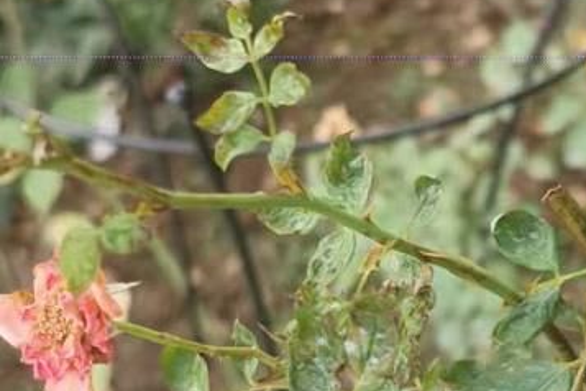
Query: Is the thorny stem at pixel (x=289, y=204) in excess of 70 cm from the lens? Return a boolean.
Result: false
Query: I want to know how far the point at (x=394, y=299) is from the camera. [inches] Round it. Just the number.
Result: 22
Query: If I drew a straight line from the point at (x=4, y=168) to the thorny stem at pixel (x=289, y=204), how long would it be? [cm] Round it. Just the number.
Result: 8
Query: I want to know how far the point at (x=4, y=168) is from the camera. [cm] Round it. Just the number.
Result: 48
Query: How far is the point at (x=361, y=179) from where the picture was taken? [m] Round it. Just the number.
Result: 0.56
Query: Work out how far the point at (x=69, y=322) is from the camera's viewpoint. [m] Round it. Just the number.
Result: 0.56
